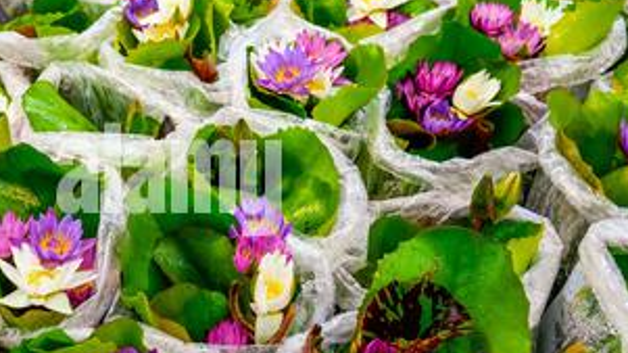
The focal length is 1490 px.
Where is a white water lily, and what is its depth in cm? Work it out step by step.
Position in the image: (40, 280)
Endpoints: (3, 272), (92, 280)
Size in pixels = √((92 - 3)² + (280 - 272)²) = 89 px
Real size ≈ 9.8 cm
Depth = focal length × real size / size in pixels = 1490 × 9.8 / 89 = 164.1 cm
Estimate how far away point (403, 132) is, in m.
1.92
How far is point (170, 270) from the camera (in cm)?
168.3
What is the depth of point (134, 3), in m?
2.04
